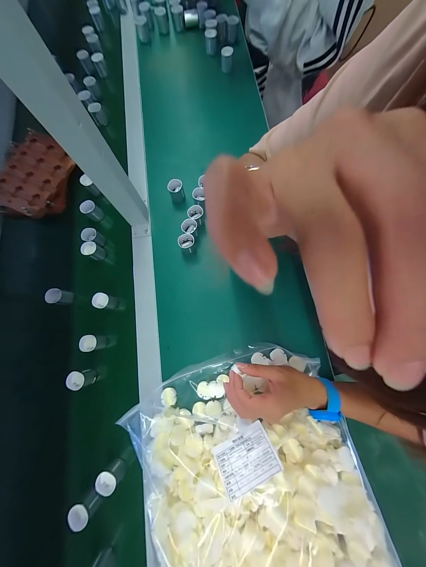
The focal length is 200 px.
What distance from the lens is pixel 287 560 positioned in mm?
241

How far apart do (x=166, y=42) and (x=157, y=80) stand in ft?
0.291

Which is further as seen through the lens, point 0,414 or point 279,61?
point 279,61

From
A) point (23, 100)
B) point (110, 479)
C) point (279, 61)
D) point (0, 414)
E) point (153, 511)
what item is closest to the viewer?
point (23, 100)

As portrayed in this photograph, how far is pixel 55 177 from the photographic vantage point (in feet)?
1.435

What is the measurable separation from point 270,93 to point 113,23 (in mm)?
562

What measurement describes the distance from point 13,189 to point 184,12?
66.4 centimetres

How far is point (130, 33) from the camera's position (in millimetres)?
588

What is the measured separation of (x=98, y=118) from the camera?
1.602 feet

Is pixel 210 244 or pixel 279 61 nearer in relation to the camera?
pixel 210 244

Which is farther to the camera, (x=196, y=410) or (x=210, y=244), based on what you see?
(x=210, y=244)

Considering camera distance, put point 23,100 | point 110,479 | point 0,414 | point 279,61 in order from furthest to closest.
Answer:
point 279,61, point 0,414, point 110,479, point 23,100

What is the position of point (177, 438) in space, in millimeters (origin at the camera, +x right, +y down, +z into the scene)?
(-53, 233, 294)

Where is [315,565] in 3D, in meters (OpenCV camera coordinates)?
(0.131, 0.361, 0.251)

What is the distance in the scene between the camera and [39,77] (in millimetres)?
179

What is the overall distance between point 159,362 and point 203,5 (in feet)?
2.897

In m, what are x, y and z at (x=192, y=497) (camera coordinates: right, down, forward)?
(-0.028, 0.292, 0.268)

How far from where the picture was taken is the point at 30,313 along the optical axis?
464 millimetres

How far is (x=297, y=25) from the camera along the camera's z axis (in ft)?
1.530

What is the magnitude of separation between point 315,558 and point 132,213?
0.579m

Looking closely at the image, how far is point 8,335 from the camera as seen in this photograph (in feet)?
1.430

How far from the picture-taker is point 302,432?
0.951 feet

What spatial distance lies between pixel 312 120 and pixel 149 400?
426mm
